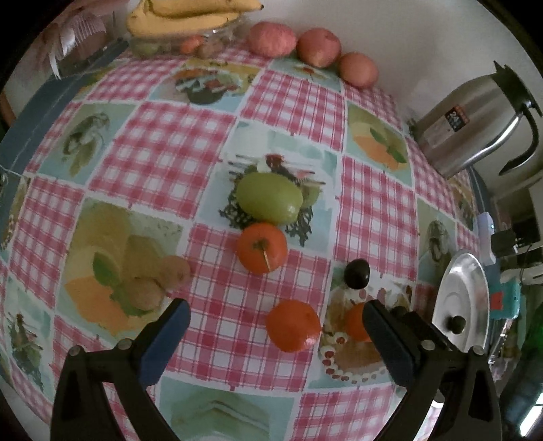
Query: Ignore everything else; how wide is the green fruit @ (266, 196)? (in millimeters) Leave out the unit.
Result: 49
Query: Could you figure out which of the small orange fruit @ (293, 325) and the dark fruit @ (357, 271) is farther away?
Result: dark fruit
